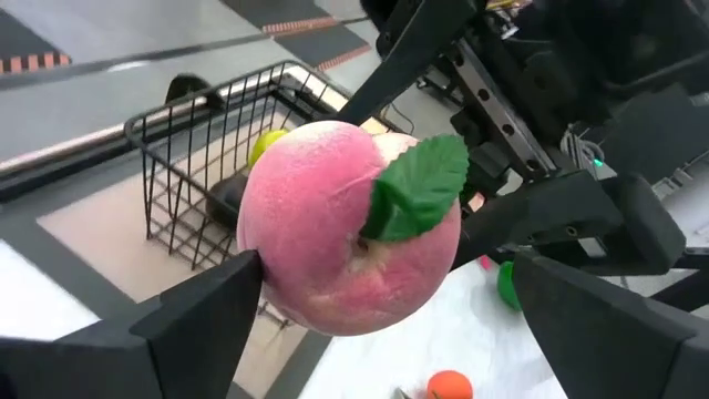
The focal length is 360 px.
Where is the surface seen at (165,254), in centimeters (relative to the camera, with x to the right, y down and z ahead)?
(-18.2, 4.9, 33.8)

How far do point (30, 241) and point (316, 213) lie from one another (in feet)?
1.048

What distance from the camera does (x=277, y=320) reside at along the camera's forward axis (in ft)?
1.146

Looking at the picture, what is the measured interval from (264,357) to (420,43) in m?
0.290

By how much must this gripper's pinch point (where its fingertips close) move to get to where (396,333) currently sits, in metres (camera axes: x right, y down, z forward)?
(0.034, 0.130, 0.300)

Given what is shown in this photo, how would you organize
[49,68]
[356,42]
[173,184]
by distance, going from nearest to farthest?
[173,184]
[49,68]
[356,42]

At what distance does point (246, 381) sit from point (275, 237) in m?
0.252

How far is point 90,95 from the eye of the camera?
58.34 inches

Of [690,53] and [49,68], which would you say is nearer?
[690,53]

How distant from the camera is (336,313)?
0.109m

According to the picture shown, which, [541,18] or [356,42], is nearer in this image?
[541,18]

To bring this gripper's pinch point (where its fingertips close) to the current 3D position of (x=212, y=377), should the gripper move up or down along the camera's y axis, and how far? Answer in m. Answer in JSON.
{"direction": "down", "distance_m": 0.019}

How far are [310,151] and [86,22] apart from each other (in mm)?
2331

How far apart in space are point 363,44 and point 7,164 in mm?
3641

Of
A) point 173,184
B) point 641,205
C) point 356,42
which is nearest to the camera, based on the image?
point 641,205

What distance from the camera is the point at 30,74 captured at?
1.405 m

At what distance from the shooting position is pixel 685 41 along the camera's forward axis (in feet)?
0.376

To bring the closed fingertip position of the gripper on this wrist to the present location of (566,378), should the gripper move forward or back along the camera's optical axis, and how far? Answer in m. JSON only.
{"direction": "back", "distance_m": 0.026}

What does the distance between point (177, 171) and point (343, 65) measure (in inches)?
115.15

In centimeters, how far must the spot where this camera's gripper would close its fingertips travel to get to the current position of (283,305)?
3.6

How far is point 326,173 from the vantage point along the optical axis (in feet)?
0.329

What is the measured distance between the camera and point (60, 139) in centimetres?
127.8

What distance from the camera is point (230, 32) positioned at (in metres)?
2.450

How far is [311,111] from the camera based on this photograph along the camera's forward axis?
0.627 metres

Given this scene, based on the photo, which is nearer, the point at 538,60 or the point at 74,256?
the point at 538,60

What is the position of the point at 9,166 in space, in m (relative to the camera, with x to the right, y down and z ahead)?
(-0.300, -0.031, 0.306)

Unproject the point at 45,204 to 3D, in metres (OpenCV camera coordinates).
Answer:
(-0.276, 0.001, 0.314)
